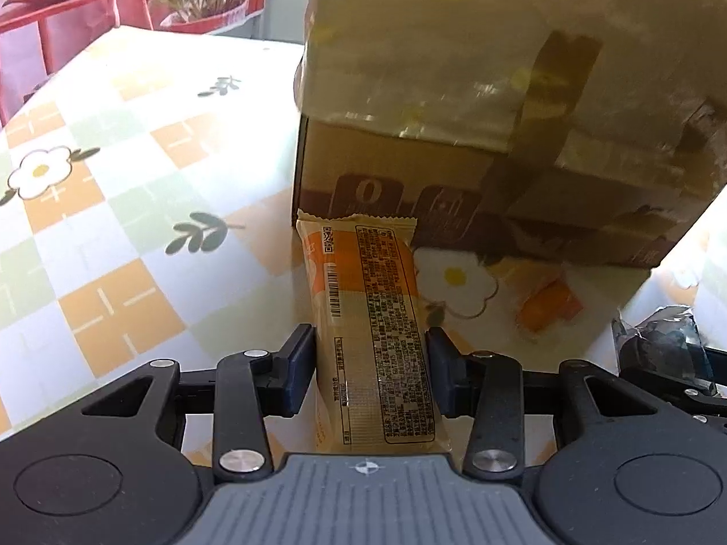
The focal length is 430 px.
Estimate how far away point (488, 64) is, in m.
0.166
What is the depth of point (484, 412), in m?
0.075
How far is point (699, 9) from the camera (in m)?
0.136
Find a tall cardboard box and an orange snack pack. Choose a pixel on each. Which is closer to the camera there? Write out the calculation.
Tall cardboard box: pixel (526, 70), depth ≈ 16.7 cm
Orange snack pack: pixel (374, 406), depth ≈ 12.7 cm
Depths: 12.7 < 16.7
Closer to the camera: orange snack pack
